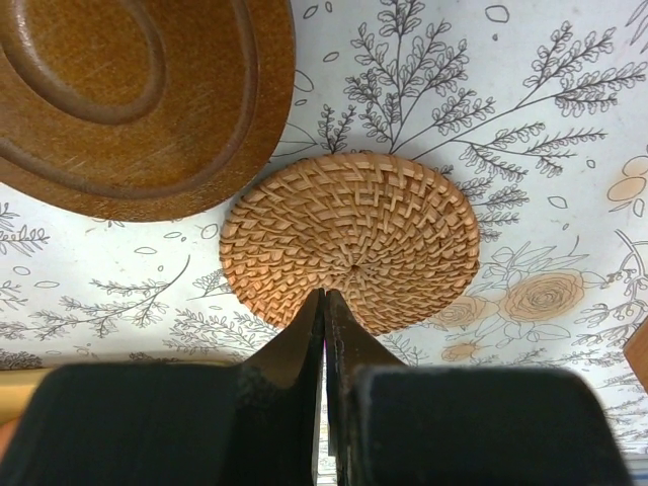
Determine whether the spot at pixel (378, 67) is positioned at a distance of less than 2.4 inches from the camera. No
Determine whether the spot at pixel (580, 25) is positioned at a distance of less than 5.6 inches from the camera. Yes
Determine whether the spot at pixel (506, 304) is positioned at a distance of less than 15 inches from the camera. Yes
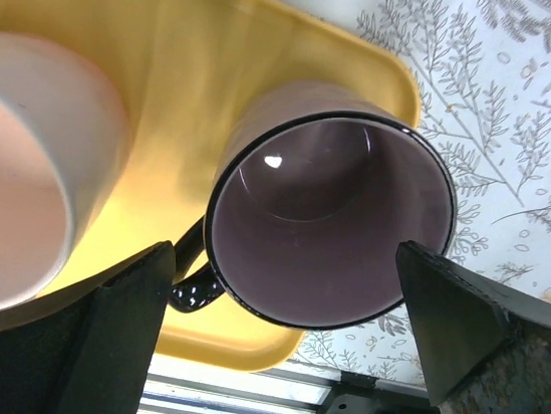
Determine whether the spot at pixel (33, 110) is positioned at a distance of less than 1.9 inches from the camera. No
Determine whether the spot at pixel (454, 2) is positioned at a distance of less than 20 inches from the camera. Yes
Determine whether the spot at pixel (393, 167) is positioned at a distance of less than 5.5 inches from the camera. No
